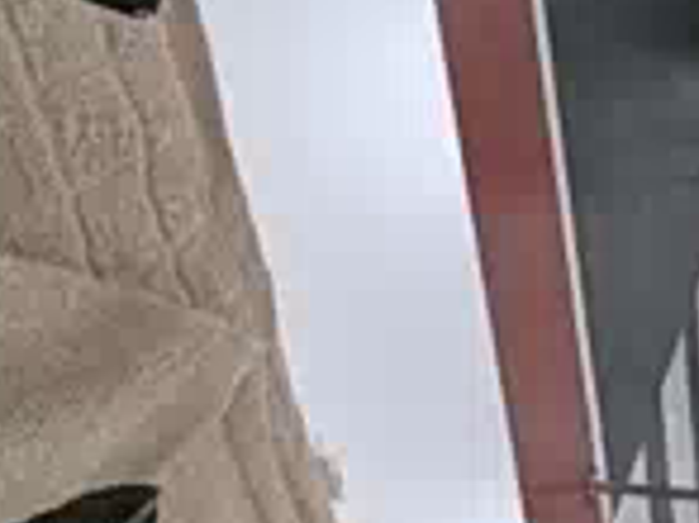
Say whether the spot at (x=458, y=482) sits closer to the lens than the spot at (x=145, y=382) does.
no
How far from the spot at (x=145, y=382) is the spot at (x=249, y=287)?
2.5 in
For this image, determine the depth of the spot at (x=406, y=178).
19.5 in
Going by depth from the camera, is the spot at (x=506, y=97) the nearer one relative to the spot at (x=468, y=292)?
no
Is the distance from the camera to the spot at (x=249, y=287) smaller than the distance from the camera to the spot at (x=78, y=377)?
no
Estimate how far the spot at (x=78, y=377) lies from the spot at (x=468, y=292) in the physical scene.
11.8 in
